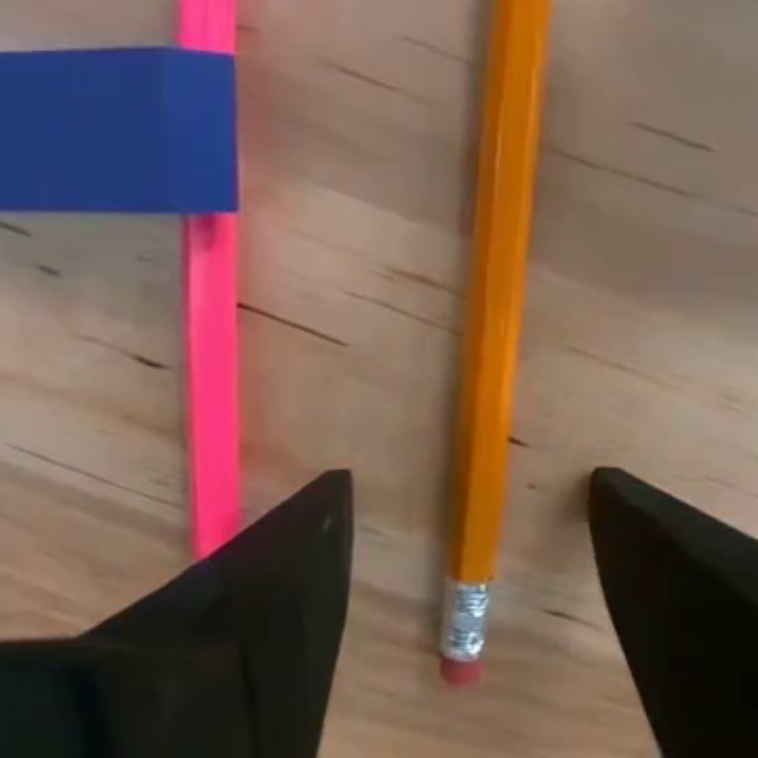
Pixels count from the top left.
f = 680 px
side shift to align with the pink pencil at pixel (207, 32): 4 cm to the left
Wrist-cam up/down from the gripper axis toward the pink pencil at pixel (207, 32): up
Image-frame vertical shift to point the gripper at the orange pencil at pixel (512, 104): up
